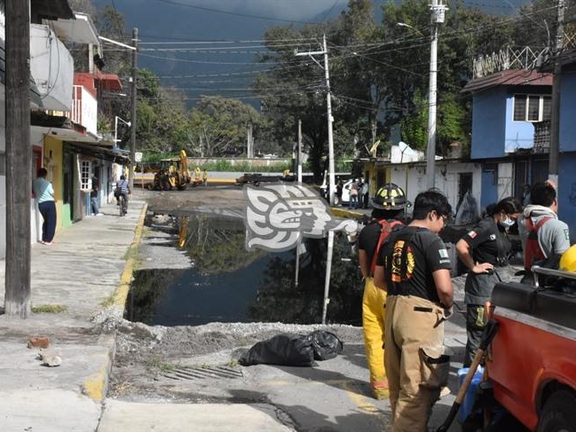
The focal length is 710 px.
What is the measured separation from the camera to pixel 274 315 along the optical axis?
10.2 metres

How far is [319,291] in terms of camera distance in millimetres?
12305

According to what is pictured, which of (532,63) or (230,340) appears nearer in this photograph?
(230,340)

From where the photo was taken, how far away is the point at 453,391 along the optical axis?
627cm

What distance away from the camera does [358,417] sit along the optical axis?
18.5 ft

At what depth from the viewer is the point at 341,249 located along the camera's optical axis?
19572mm

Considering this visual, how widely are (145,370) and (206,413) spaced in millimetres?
1771

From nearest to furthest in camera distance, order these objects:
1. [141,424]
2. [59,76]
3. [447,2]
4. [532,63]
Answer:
[141,424] < [59,76] < [532,63] < [447,2]

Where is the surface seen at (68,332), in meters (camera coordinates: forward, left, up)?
(8.01, 2.44, -1.30)

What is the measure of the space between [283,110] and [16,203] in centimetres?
4920

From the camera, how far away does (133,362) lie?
7395mm

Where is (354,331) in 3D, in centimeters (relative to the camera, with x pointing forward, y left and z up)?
(873, -81, -141)

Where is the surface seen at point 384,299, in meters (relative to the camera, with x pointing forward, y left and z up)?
(5.90, -0.80, -0.69)

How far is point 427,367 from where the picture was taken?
4.21 metres

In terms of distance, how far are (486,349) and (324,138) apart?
55.2 m

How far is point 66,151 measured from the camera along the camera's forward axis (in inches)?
914

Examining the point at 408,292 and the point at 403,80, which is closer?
the point at 408,292

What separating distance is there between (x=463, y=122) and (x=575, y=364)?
129 ft

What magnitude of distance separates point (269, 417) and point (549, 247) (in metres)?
2.77

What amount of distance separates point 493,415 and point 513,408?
399 mm

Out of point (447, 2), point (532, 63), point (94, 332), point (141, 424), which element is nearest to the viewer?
point (141, 424)

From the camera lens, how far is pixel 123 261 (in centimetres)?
1481

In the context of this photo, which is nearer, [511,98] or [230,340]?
[230,340]
